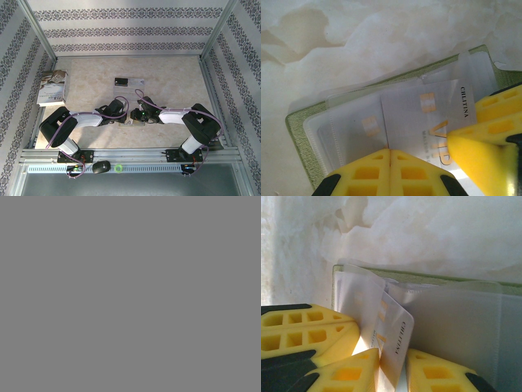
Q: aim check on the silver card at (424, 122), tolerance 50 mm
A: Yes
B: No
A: A
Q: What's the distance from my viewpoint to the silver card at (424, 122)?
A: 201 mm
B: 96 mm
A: B
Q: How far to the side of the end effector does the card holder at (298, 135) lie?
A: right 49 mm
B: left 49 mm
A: B
